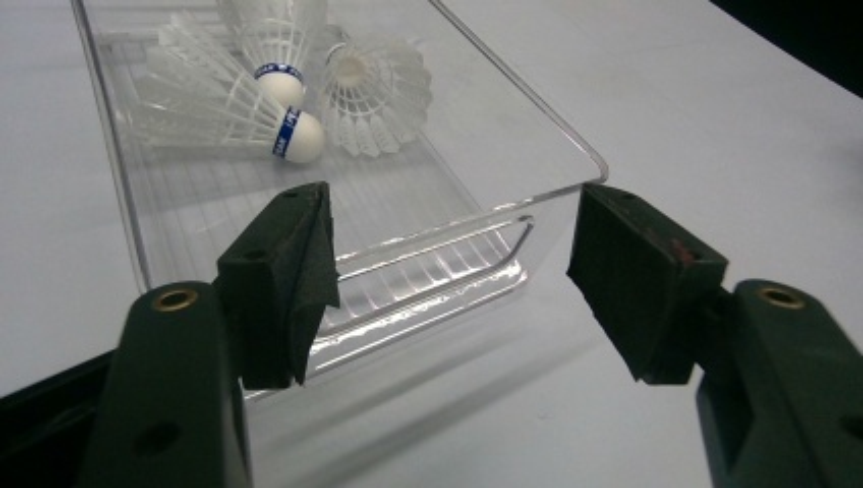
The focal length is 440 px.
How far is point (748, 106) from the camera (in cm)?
42.2
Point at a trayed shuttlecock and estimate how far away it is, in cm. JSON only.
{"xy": [273, 25], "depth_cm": 23.8}
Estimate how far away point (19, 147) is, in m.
0.204
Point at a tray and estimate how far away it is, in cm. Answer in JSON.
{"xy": [454, 208], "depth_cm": 24.4}
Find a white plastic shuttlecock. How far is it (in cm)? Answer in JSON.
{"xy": [375, 94], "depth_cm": 26.3}
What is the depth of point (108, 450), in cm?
4.8
